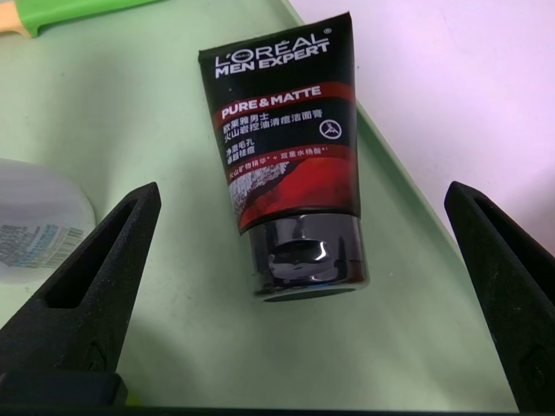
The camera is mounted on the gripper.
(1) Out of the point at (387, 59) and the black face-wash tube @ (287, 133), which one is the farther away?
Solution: The point at (387, 59)
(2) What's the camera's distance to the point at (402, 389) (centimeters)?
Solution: Roughly 17.1 centimeters
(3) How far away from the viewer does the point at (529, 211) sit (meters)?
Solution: Roughly 0.195 meters
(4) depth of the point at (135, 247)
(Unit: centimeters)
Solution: Roughly 9.5 centimeters
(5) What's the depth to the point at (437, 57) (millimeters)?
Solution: Roughly 207 millimeters
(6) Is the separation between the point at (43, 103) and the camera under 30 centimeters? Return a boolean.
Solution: True
